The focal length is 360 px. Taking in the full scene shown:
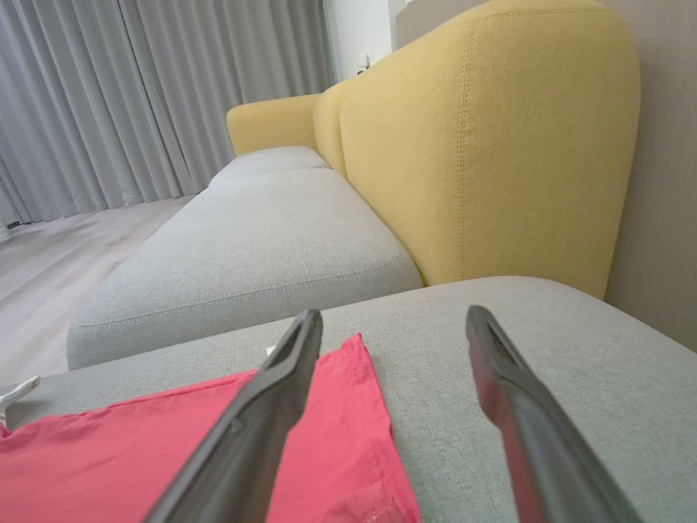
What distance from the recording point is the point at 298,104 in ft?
8.49

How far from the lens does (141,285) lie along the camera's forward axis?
58.3 centimetres

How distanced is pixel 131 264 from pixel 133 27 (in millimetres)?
3167

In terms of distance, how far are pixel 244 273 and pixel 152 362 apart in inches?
9.55

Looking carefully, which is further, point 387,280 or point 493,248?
point 387,280

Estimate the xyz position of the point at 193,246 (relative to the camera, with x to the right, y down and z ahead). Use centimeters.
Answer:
(-27.7, -2.5, 68.3)

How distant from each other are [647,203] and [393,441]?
552mm

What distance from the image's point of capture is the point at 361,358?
0.866 ft

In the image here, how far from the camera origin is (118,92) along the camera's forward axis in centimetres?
310.8

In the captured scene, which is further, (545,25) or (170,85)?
(170,85)

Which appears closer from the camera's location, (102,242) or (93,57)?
(102,242)

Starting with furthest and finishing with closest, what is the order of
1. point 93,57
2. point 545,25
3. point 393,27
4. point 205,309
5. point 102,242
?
point 93,57, point 102,242, point 393,27, point 205,309, point 545,25

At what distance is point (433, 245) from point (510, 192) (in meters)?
0.14

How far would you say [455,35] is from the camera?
1.511 feet

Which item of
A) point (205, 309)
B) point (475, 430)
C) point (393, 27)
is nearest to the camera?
point (475, 430)

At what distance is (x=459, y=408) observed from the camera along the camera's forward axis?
0.722 ft

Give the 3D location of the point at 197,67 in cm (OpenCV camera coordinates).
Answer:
(-120.4, -155.7, 313.3)

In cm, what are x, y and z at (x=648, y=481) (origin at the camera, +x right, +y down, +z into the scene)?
(15.6, 11.4, 15.7)

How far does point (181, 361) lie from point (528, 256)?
18.32 inches

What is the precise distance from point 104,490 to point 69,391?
0.15 m

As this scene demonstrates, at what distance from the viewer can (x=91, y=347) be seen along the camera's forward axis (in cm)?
52.9

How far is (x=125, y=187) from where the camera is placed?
3.34 meters

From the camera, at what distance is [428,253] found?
587 millimetres
